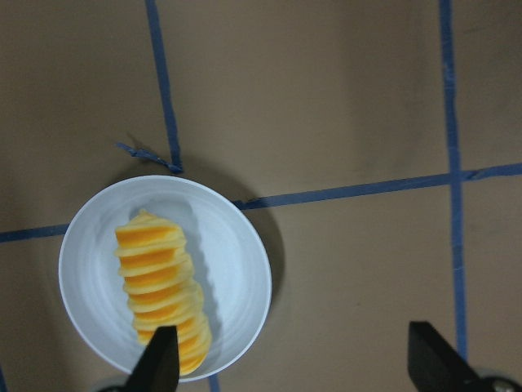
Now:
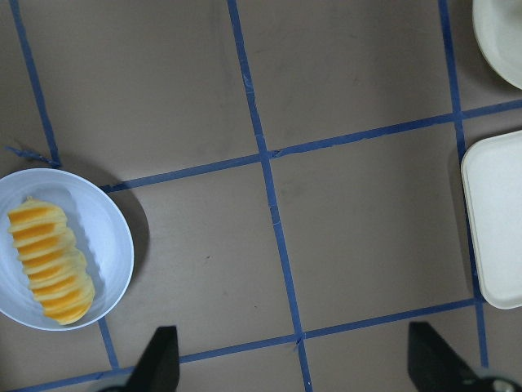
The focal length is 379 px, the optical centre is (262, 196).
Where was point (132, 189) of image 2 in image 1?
[270, 209]
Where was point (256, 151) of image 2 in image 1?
[445, 170]
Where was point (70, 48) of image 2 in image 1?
[209, 17]
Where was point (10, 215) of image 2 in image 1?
[118, 233]
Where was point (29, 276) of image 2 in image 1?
[137, 313]
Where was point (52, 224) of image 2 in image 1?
[172, 250]
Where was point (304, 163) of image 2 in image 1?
[511, 191]
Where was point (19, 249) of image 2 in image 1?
[127, 278]
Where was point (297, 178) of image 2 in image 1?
[498, 210]
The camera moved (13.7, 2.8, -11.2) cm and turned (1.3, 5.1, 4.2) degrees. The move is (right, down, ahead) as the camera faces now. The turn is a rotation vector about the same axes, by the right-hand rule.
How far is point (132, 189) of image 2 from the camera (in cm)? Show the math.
Match in image 1: (270, 209)
Lens distortion: small
Without the rotation = (270, 209) rotated by (-1.3, -5.1, -4.2) degrees = (237, 218)
Shift in x = 237 − 132 = 105 px
Pixels from centre = 237 − 262 = -25 px
Depth = (focal length × move right − pixels from centre × move ahead) / shift = (379 × 13.7 − (-25) × (-11.2)) / 105 = (5192.3 − 280) / 105 = 4912.3 / 105 = 46.8 cm
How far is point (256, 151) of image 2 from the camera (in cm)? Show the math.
Match in image 1: (445, 170)
Lens distortion: small
Without the rotation = (445, 170) rotated by (-1.3, -5.1, -4.2) degrees = (403, 168)
Shift in x = 403 − 256 = 147 px
Pixels from centre = 403 − 262 = 141 px
Depth = (focal length × move right − pixels from centre × move ahead) / shift = (379 × 13.7 − 141 × (-11.2)) / 147 = (5192.3 − (-1579.2)) / 147 = 6771.5 / 147 = 46.1 cm
